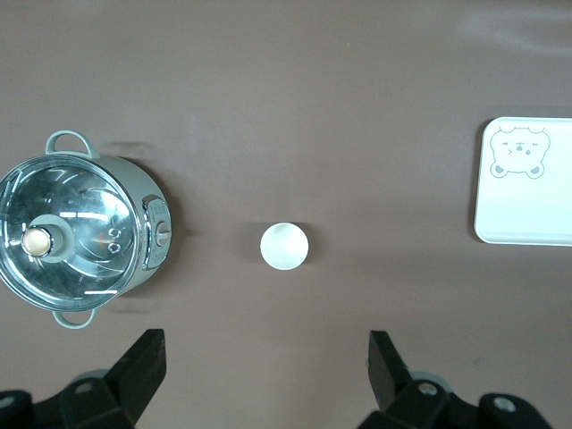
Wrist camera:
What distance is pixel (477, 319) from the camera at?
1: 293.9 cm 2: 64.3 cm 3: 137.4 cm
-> 2: 64.3 cm
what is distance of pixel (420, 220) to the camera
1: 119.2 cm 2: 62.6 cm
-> 2: 62.6 cm
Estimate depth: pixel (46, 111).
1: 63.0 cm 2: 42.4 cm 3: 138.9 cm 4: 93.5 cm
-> 1: 63.0 cm
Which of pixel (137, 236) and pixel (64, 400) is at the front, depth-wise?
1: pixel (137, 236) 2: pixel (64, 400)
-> 2: pixel (64, 400)
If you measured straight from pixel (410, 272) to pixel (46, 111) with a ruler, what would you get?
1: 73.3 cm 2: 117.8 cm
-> 1: 73.3 cm
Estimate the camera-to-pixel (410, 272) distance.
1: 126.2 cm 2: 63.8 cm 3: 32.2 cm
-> 2: 63.8 cm
